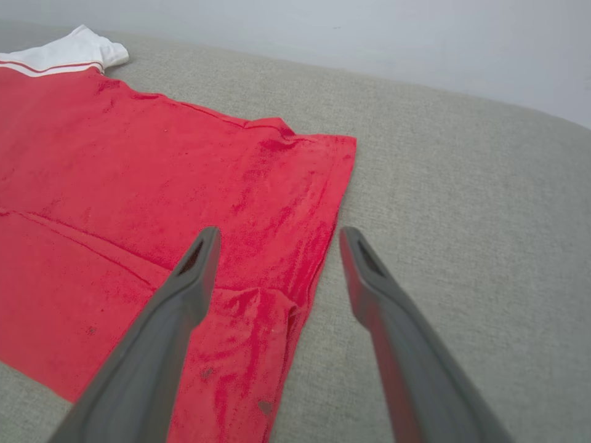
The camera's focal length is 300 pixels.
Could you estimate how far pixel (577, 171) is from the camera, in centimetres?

Roughly 28.6 centimetres.

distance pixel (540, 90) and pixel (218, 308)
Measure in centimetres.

Roughly 56.6 centimetres.

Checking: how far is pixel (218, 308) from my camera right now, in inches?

Roughly 7.2 inches.

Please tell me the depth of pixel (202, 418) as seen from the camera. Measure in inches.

Roughly 6.2 inches.

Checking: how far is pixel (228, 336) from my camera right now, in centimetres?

Roughly 17.7 centimetres.

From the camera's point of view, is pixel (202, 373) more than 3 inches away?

Yes.

